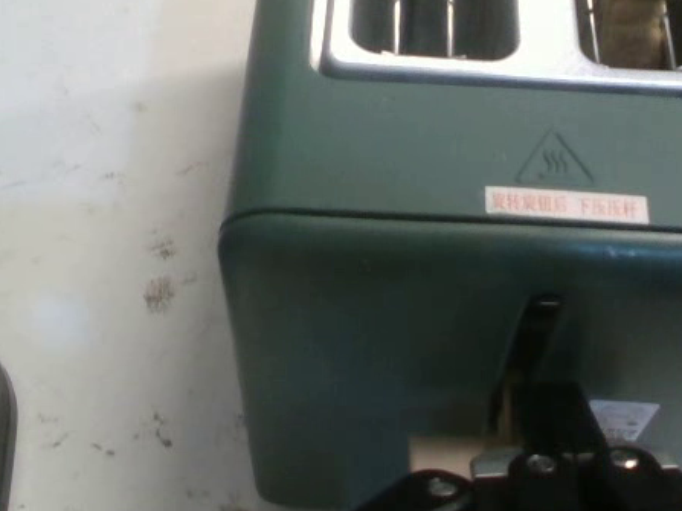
How far is the surface at x=130, y=464 from me, looking through this camera? Answer: 0.307 m
Give me the range from the camera to the surface at x=337, y=214. Answer: 0.169 m
the depth at the surface at x=414, y=292? Answer: 0.173 m
